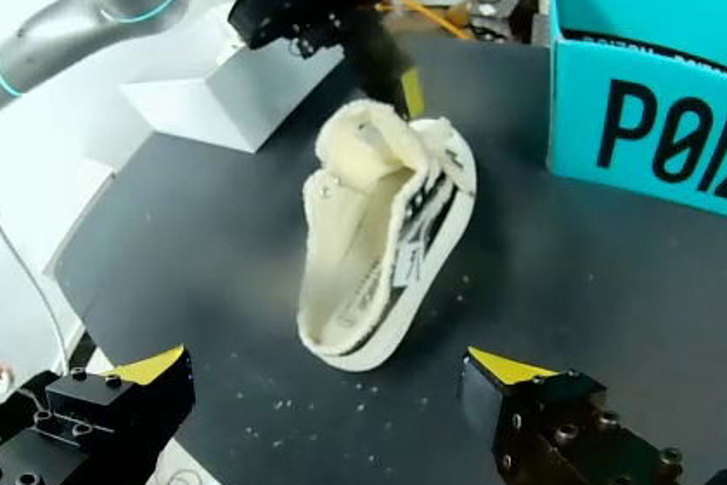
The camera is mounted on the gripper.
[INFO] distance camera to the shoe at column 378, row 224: 32.0cm
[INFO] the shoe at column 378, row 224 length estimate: 19.9cm
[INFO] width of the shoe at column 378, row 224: 12.6cm
